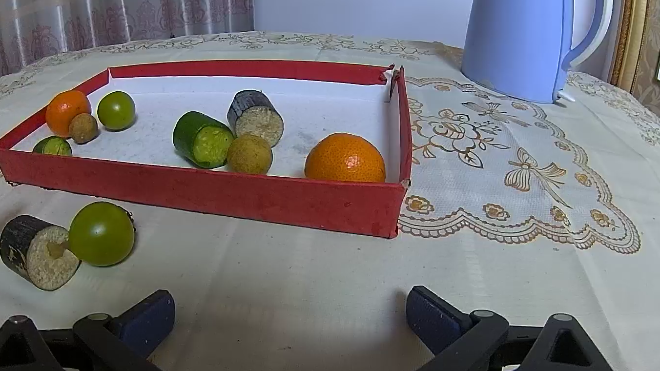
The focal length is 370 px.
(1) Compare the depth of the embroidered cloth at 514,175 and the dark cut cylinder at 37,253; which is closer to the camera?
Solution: dark cut cylinder
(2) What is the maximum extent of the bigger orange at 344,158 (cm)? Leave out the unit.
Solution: 4.1
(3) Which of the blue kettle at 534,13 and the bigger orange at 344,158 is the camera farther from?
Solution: blue kettle
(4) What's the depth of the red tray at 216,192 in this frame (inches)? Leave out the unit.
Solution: 7.5
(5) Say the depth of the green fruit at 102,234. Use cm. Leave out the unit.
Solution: 16.3
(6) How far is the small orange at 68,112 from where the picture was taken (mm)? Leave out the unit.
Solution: 275
